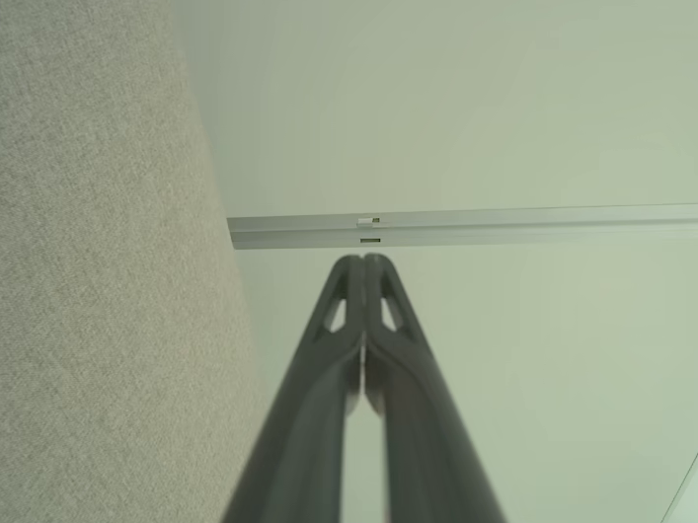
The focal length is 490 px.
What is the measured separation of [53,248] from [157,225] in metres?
0.09

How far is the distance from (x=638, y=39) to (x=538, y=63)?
0.407ft

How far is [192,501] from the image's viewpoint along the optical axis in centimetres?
33.7

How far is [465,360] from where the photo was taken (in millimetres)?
927

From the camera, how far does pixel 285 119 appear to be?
0.70 metres

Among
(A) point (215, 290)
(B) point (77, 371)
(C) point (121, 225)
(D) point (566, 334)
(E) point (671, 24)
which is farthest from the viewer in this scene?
(D) point (566, 334)

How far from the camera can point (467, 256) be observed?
79.8 centimetres

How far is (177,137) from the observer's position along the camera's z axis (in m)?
0.32

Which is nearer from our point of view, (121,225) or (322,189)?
(121,225)

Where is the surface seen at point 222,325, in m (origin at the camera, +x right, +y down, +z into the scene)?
(-0.107, 0.054, 0.410)

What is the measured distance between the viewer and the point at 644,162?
687 mm

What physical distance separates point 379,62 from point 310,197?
23.3 cm

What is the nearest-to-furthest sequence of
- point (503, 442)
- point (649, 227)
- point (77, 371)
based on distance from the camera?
point (77, 371) < point (649, 227) < point (503, 442)

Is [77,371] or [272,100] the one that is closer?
[77,371]

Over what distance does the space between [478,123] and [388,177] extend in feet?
0.50

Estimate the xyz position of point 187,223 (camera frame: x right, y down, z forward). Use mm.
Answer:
(-114, -27, 337)

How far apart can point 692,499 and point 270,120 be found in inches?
47.87

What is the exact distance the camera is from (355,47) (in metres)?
0.64

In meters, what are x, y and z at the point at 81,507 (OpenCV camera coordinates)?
(-0.124, 0.115, 0.223)

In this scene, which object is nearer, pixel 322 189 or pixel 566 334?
pixel 322 189

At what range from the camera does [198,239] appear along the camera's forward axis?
1.175 feet

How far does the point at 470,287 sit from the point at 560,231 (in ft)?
0.57

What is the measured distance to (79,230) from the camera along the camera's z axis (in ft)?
0.72
